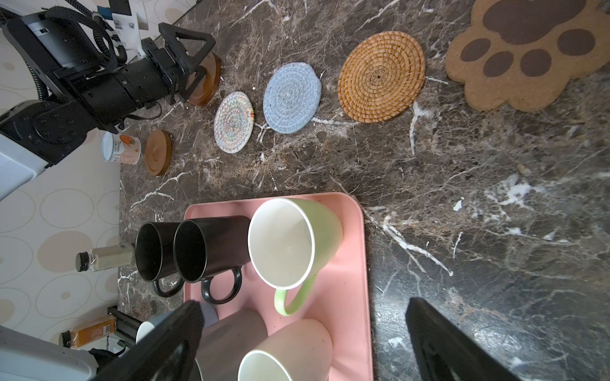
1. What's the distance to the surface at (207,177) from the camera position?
17.4 inches
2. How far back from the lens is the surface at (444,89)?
9.3 inches
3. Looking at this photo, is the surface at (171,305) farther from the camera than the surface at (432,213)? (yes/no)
yes
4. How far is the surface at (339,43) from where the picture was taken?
11.9 inches
